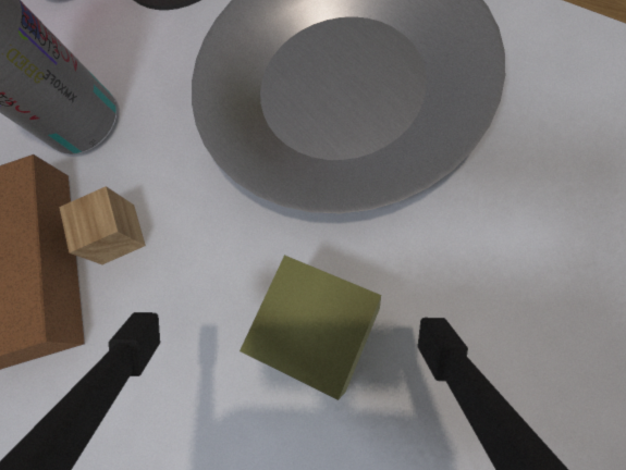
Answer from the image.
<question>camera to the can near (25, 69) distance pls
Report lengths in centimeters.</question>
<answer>Its depth is about 20.8 centimeters.</answer>
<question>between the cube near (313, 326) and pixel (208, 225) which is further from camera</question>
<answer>I'd go with pixel (208, 225).</answer>
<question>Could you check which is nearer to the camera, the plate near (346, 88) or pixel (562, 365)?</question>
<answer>The closer one is pixel (562, 365).</answer>
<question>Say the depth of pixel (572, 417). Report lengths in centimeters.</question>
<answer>Pixel (572, 417) sits about 19.4 centimeters away.</answer>
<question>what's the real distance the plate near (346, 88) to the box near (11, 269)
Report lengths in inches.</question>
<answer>That's roughly 8.5 inches.</answer>
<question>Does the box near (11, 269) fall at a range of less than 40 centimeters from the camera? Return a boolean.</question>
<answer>True</answer>
